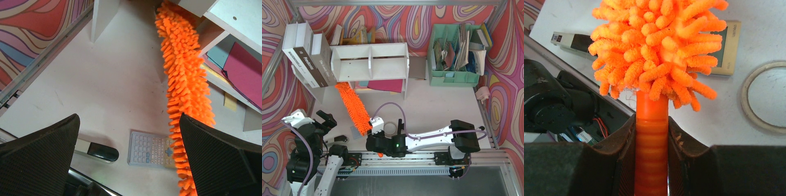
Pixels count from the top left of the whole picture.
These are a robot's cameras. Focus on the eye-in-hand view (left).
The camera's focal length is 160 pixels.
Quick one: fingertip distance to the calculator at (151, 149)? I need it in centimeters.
28.0 centimeters
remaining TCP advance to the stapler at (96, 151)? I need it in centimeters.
4.5 centimeters
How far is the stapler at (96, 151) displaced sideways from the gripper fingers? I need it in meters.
Left by 0.070 meters
